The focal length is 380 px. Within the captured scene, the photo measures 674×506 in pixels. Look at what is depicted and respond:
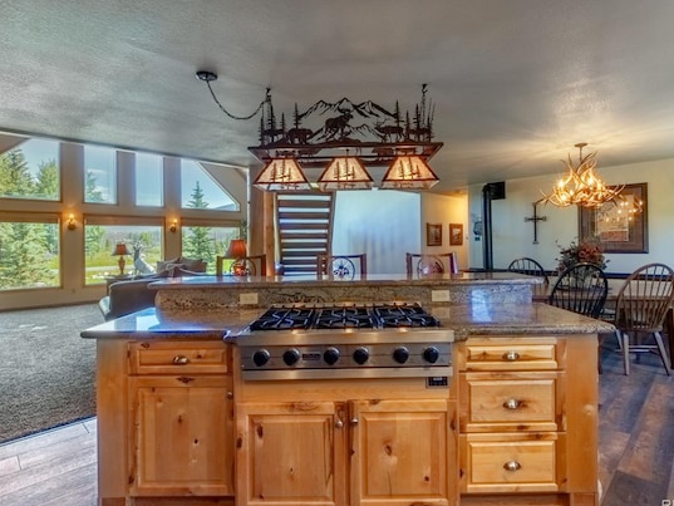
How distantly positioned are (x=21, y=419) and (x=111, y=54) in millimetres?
2626

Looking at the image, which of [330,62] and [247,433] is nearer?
[247,433]

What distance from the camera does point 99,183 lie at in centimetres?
876

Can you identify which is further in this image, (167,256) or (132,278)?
(167,256)

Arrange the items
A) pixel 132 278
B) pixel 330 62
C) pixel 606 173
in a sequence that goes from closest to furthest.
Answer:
pixel 330 62
pixel 606 173
pixel 132 278

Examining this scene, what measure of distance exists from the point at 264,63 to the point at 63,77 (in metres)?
1.35

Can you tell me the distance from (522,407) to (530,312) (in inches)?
21.7

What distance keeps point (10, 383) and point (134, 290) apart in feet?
4.50

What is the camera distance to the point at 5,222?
7551 mm

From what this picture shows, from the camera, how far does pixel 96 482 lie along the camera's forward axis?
2.12 metres

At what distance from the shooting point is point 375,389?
1702mm

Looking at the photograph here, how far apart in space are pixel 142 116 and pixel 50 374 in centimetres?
264

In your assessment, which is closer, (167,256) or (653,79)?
(653,79)

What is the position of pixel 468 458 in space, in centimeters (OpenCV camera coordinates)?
(61, 95, 178)

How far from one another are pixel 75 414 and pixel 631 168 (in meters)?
7.09

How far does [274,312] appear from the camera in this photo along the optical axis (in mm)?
2123

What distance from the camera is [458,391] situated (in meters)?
1.76

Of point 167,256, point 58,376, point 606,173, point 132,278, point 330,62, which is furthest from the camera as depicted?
point 167,256

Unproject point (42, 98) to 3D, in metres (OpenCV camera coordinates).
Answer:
(-2.18, -1.14, 2.85)

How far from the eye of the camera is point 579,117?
10.9 feet

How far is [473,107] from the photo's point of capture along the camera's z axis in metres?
3.09

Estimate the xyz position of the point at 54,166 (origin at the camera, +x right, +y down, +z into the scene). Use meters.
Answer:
(-5.95, -1.83, 8.13)

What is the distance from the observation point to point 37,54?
221 centimetres
